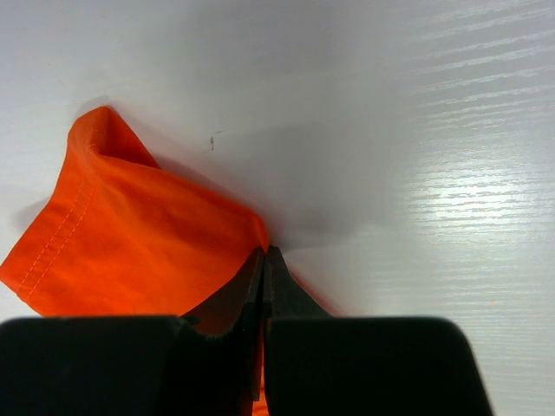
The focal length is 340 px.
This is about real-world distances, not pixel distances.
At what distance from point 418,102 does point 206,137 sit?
76 millimetres

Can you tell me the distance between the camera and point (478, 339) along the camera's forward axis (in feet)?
0.50

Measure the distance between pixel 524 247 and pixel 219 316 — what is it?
114 millimetres

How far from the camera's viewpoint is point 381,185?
0.410ft

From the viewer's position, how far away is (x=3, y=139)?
6.21 inches

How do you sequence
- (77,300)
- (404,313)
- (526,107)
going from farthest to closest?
1. (77,300)
2. (404,313)
3. (526,107)

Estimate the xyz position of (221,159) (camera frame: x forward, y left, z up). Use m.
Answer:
(0.135, 0.023, 0.020)

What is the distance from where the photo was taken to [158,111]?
0.429ft

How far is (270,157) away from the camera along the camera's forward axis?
0.13 m

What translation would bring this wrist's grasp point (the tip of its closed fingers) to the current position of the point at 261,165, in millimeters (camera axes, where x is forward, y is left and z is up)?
(-17, 2, 37)

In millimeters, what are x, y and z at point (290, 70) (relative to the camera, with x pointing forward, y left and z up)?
(112, -4, 46)

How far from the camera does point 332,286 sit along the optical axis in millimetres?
156

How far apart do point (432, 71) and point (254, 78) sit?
0.184 ft

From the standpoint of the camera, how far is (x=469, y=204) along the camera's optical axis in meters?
0.12

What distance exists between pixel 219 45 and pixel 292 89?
28 millimetres

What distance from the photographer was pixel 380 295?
0.15 meters

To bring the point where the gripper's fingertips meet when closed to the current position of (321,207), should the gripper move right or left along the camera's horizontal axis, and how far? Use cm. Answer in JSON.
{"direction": "right", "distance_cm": 2.2}

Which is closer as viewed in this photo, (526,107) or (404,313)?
(526,107)

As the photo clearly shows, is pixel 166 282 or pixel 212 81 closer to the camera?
pixel 212 81

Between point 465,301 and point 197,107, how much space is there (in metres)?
0.13

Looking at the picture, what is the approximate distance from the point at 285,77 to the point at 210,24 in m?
0.03

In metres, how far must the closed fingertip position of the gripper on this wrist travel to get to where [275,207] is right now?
0.02

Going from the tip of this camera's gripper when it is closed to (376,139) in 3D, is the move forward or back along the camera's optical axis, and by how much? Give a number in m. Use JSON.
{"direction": "back", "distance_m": 0.033}

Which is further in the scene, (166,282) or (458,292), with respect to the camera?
(166,282)

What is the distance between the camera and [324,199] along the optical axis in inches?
5.25

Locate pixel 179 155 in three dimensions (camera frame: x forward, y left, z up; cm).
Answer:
(13.9, 4.0, 2.2)

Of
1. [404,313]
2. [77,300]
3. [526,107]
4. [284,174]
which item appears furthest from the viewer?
[77,300]
